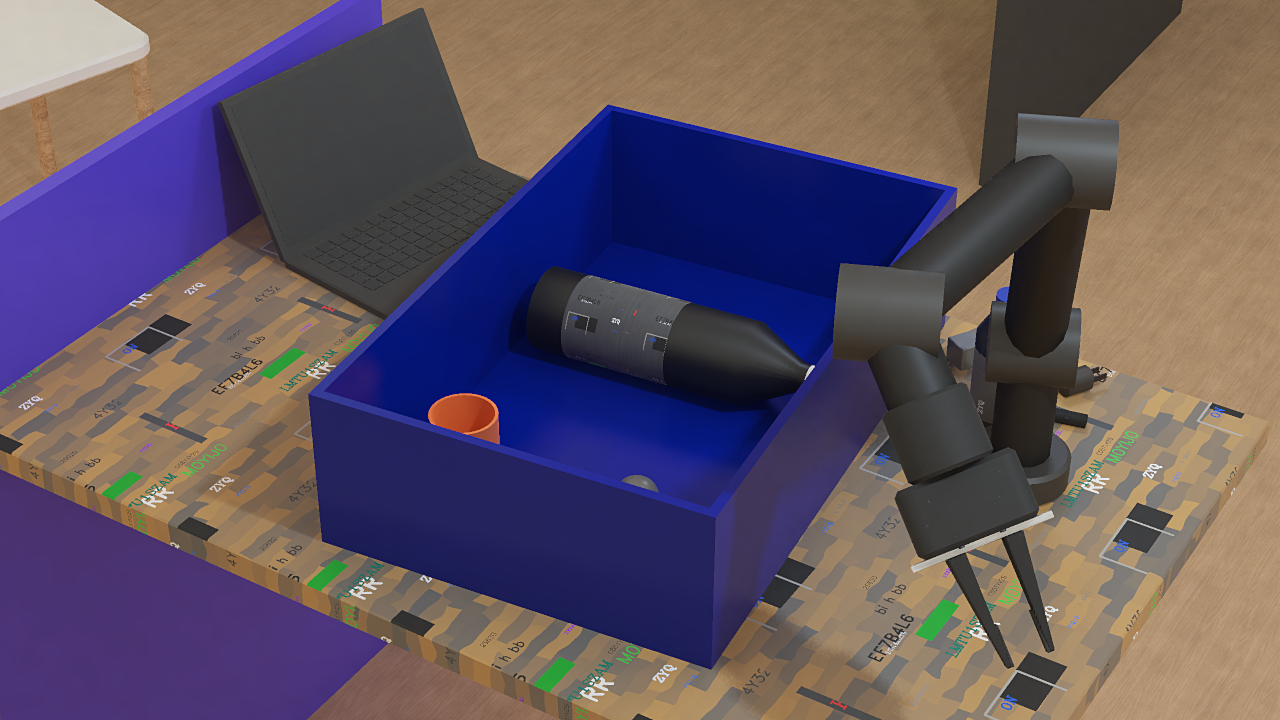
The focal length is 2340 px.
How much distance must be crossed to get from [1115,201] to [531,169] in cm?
106.2

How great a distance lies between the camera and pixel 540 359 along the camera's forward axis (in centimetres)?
242.8

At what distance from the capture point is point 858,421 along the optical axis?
227.4 cm

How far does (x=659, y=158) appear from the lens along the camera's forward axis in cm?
252.8

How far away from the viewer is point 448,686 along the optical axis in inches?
124.43

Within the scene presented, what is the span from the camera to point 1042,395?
2.180 meters

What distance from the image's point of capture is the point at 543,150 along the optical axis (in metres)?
4.356

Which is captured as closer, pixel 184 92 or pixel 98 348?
pixel 98 348

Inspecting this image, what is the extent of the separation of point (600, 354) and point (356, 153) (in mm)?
447

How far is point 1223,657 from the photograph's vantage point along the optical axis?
3.215 metres

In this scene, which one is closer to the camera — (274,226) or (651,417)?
(651,417)

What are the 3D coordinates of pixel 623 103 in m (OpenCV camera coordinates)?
(-0.032, -0.495, 4.507)

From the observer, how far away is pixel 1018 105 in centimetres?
414.1

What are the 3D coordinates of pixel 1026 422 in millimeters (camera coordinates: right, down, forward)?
(363, 59, 2197)

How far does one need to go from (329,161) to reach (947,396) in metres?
1.034

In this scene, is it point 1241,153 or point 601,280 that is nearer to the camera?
point 601,280

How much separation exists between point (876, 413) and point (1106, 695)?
0.997m
